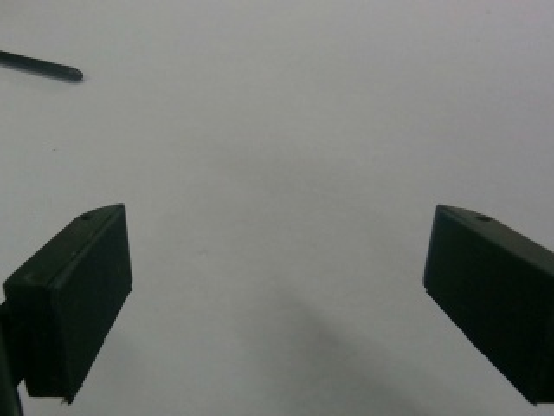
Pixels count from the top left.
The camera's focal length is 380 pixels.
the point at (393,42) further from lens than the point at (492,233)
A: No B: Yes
B: Yes

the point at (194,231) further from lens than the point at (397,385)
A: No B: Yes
B: Yes

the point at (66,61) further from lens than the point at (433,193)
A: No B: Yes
B: Yes

